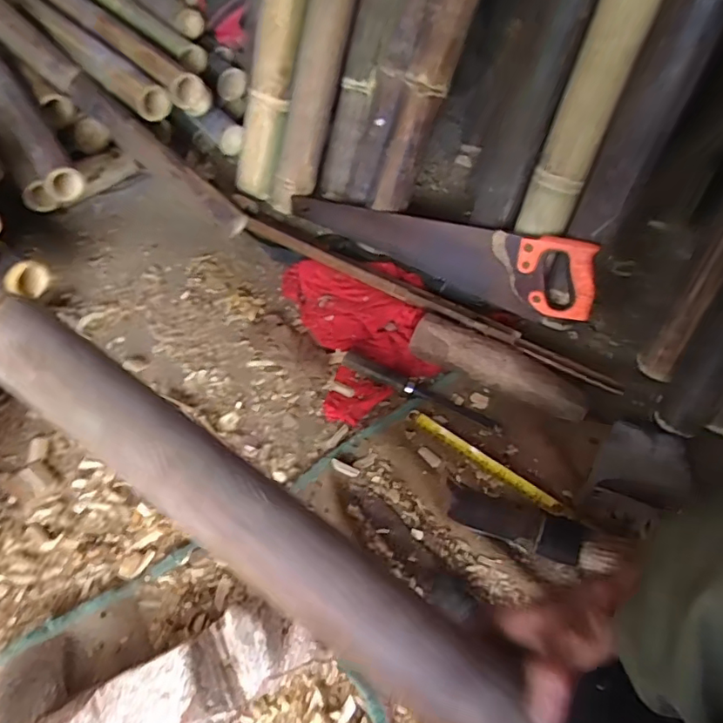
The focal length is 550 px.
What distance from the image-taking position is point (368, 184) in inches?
36.04

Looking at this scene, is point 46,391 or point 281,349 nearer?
point 46,391

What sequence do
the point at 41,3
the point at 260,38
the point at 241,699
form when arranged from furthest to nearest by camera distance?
the point at 41,3, the point at 260,38, the point at 241,699

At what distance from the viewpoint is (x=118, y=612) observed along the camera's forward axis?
0.574 meters

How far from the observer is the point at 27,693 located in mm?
513

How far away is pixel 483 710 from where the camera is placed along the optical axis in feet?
1.225

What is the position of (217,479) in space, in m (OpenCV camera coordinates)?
(-0.109, 0.089, 0.416)

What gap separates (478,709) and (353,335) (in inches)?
20.72

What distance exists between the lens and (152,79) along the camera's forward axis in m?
0.855

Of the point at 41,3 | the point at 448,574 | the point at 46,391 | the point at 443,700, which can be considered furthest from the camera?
the point at 41,3

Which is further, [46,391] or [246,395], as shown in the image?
[246,395]

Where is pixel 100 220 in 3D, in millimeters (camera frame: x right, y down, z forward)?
(-449, -242, 949)

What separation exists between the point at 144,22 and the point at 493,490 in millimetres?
997

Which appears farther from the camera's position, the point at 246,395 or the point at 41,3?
the point at 41,3

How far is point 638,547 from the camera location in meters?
0.602

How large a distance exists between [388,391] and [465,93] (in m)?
0.769

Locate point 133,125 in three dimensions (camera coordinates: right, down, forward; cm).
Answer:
(-37.5, -38.8, 90.8)

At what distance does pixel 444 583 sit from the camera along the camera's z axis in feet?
2.008

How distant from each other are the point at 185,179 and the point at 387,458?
1.809 ft

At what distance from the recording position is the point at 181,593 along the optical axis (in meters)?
0.592

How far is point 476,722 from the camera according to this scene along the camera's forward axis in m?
0.373

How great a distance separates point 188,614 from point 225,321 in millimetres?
418

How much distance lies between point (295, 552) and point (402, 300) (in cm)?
49.6
